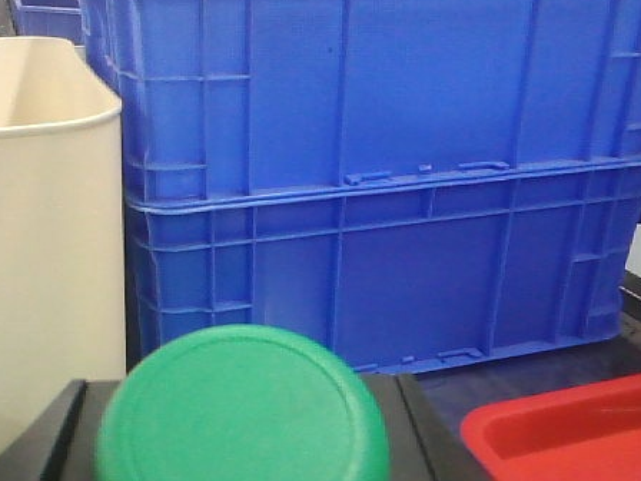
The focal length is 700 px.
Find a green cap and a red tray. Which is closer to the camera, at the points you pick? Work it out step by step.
Green cap: at (243, 441), depth ≈ 8.7 cm
Red tray: at (608, 461), depth ≈ 47.3 cm
Compare the depths: 8.7 < 47.3
Closer to the camera: green cap
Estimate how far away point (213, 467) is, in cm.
8.4
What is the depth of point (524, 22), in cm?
47.7
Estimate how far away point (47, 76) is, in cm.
66.4
